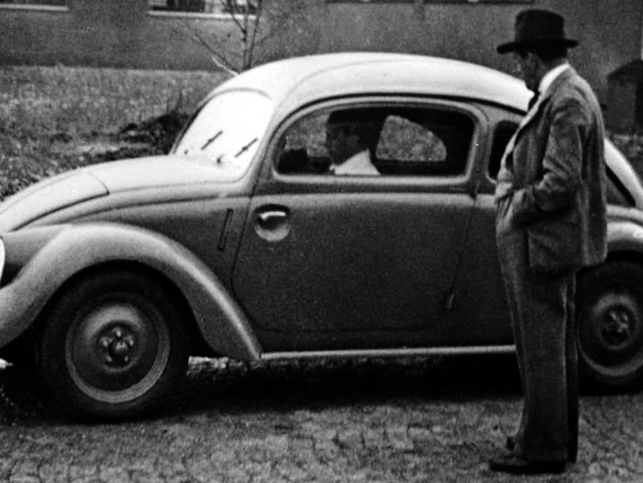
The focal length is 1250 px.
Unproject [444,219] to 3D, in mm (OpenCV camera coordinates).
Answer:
(590, -104, 5959)

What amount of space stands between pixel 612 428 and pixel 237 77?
2.71 metres

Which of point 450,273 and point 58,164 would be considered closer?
point 450,273

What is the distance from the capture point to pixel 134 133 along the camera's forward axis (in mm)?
12628

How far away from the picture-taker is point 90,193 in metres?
5.67

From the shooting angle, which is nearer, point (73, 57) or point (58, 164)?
point (58, 164)

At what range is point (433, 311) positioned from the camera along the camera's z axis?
6001mm

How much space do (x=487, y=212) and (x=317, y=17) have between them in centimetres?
1201

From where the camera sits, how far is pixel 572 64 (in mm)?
17759

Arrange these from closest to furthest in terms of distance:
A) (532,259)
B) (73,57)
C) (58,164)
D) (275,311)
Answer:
1. (532,259)
2. (275,311)
3. (58,164)
4. (73,57)

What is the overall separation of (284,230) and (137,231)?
686mm

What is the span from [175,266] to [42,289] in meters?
0.59

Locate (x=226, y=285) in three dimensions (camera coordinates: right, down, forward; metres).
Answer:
(-0.44, 0.20, 5.71)

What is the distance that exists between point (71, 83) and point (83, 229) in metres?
8.92

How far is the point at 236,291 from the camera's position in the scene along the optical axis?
5.73 metres

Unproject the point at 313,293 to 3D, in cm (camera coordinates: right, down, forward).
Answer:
(-4, 24, 584)

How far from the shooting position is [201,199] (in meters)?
5.69

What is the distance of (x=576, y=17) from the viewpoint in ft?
60.2

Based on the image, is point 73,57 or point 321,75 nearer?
point 321,75

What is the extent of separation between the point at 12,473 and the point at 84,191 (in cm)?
143

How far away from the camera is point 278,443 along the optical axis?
5.37 meters

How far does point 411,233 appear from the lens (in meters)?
5.93

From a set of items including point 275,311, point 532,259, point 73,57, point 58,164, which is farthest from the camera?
point 73,57
